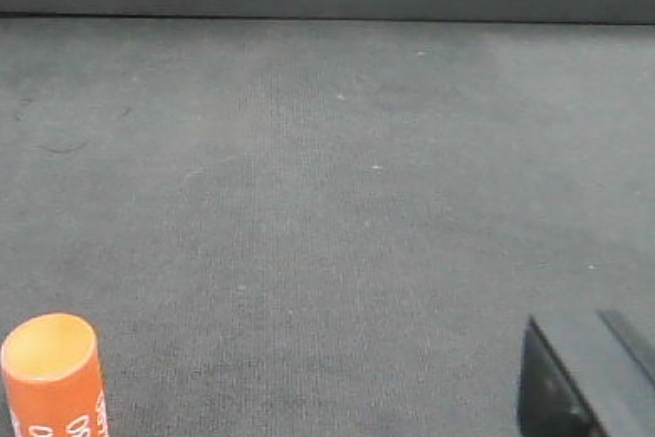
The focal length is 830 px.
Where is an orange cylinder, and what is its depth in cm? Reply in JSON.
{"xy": [51, 367], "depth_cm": 38.4}
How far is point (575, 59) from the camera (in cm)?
81.8
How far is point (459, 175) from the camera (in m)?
0.649
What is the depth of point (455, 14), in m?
0.888
